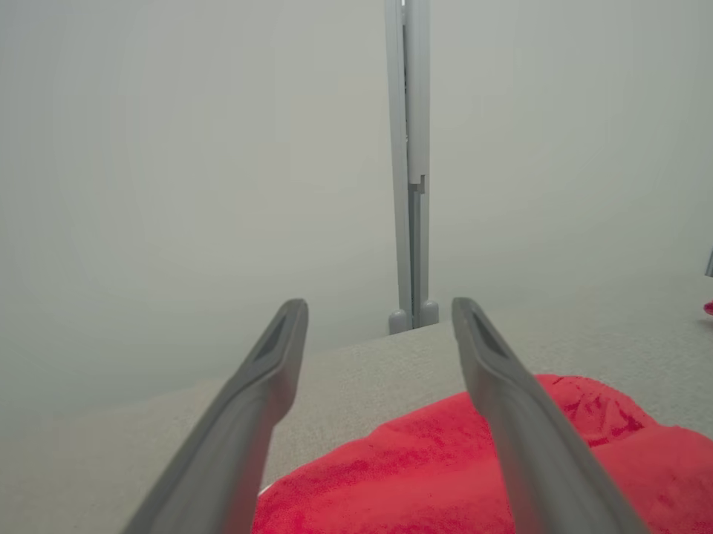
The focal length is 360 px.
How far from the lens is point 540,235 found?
777mm

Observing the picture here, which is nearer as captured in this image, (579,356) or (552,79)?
(579,356)

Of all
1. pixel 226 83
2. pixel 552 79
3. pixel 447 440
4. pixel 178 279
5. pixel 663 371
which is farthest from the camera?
pixel 552 79

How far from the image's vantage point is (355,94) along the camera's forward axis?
57.5cm

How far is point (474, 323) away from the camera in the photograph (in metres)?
0.09

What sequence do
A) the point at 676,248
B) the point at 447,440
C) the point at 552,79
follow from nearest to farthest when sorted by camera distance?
the point at 447,440, the point at 552,79, the point at 676,248

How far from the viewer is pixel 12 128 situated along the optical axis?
461 mm

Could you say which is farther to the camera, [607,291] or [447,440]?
[607,291]

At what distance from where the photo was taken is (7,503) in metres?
0.26

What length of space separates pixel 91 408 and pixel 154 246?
29.4 centimetres

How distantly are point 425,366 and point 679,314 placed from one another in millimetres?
317

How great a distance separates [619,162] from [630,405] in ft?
2.51

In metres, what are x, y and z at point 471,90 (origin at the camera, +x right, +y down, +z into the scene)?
(0.199, -0.306, 0.631)

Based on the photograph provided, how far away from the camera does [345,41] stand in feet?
1.79

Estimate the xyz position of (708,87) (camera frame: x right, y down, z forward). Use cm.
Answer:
(80.6, -41.7, 76.3)

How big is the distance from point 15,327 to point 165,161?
32.0 cm

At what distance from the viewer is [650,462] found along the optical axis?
0.536 feet

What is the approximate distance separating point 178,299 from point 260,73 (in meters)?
0.36

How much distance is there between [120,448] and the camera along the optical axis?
11.83 inches

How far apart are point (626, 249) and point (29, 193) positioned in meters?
1.16

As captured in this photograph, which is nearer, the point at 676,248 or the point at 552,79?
the point at 552,79

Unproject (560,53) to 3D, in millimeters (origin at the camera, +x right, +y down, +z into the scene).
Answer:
(372, -393, 649)

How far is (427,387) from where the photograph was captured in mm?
318
